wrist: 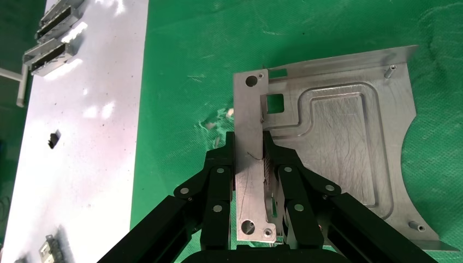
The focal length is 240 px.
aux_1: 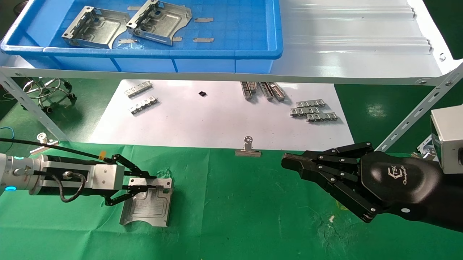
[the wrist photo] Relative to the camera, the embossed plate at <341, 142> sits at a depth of 174 mm.
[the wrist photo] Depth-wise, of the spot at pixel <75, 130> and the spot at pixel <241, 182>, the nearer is the spot at pixel <241, 182>.
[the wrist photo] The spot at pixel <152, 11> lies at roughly 287 mm from the camera.
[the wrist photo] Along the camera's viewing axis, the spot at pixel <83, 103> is 458 mm out.
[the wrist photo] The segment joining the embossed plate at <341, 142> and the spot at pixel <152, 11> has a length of 261 mm.
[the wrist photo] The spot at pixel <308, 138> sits 182 mm from the camera.
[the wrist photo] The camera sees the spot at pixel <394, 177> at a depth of 159 mm.
